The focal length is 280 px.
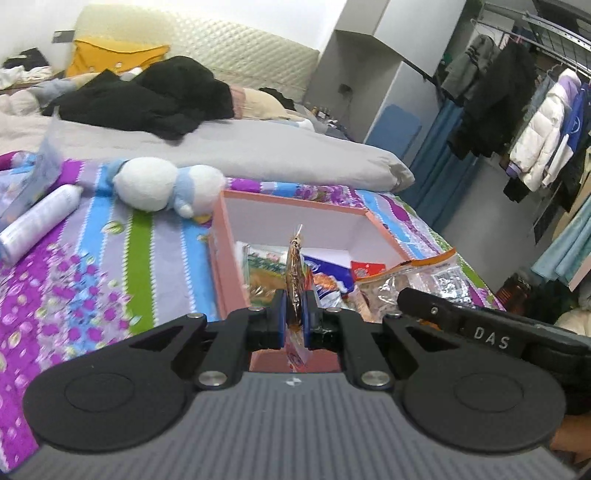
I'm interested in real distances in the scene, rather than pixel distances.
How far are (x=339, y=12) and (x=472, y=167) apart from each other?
1714mm

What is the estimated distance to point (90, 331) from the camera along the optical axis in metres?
0.275

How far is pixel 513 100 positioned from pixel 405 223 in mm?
1114

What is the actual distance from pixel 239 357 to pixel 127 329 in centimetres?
33.2

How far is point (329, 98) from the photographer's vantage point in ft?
7.048

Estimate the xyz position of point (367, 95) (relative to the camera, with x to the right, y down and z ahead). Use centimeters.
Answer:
(58.4, -110.5, 199.4)

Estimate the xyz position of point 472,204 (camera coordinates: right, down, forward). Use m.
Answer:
(1.590, -0.250, 2.110)

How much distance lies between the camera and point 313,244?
617 millimetres

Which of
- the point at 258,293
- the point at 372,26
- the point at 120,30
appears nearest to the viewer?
the point at 258,293

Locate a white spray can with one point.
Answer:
[37,222]

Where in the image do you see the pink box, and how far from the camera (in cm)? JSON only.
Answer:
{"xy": [288, 202], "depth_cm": 52.4}

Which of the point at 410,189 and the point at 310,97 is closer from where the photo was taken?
the point at 310,97

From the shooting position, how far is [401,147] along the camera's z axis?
70.36 inches

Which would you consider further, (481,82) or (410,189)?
(410,189)

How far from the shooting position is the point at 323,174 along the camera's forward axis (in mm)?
867

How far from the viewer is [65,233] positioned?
372mm

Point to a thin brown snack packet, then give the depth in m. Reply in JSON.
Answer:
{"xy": [294, 273], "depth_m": 0.154}

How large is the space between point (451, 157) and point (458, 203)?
0.428 metres

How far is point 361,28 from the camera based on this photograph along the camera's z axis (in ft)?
4.950

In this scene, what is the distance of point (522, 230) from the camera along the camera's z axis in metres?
1.681
